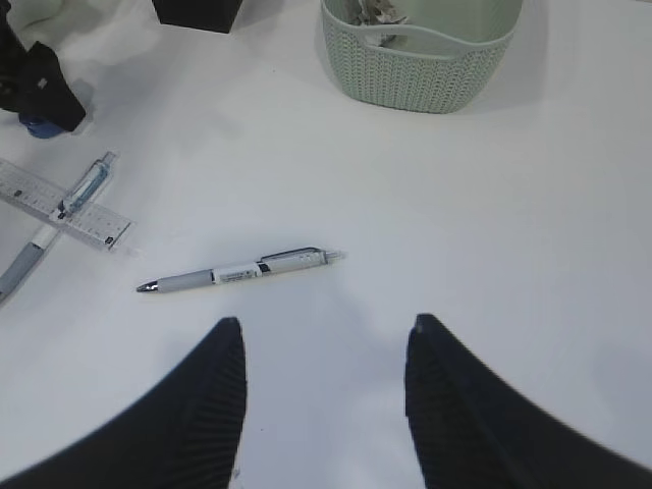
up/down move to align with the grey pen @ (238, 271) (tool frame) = down: 10.9 centimeters
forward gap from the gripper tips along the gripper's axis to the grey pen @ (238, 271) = 22.0 centimeters
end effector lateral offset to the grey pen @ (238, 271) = left: 5.8 centimeters
